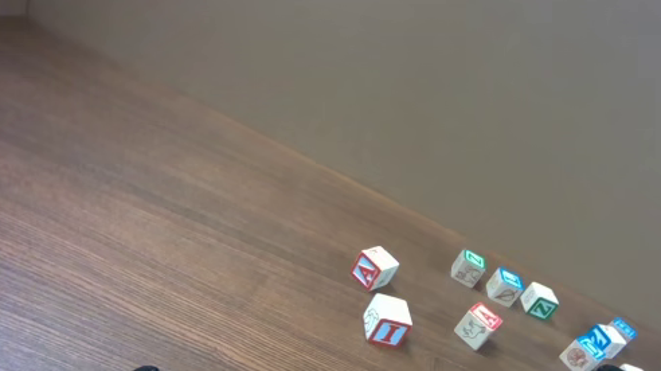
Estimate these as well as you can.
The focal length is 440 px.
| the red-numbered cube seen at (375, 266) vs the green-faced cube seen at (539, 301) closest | red-numbered cube |
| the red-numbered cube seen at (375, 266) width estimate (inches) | 1.4 |
